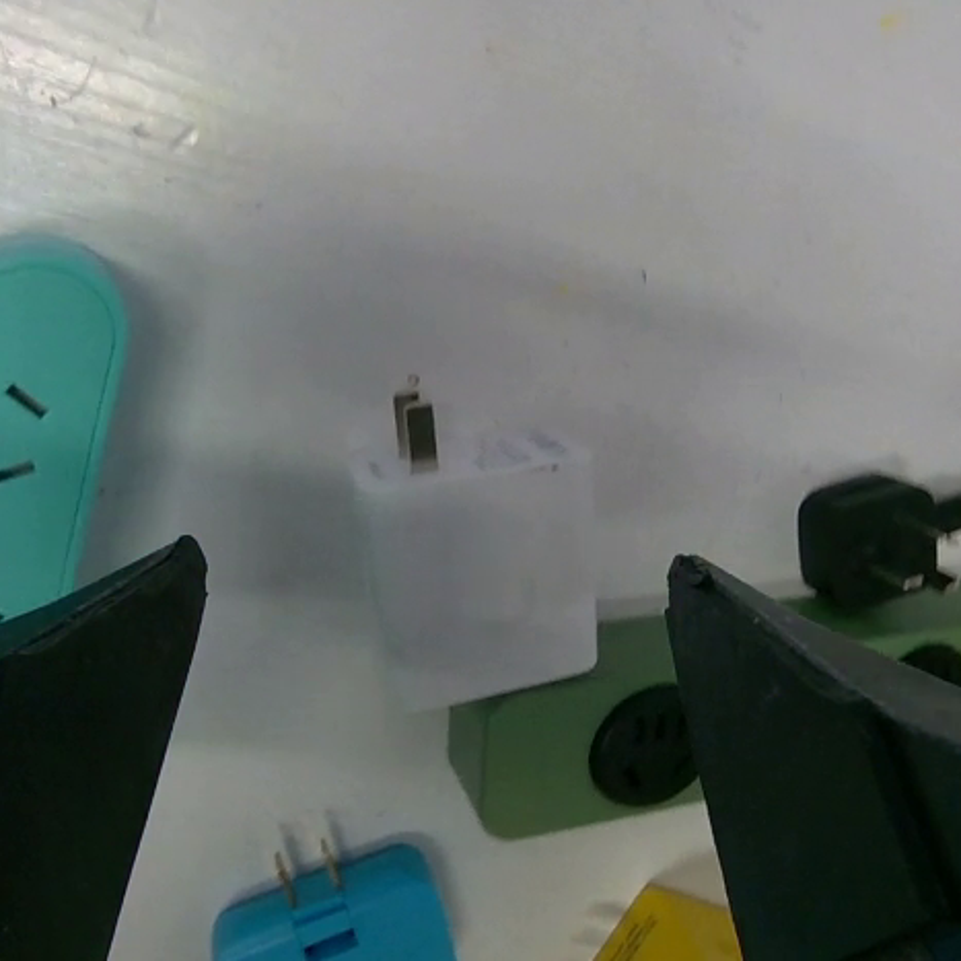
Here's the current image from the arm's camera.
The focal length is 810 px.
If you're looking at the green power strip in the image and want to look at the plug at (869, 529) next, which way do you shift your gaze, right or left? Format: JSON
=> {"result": "right"}
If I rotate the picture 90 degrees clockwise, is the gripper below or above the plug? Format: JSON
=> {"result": "above"}
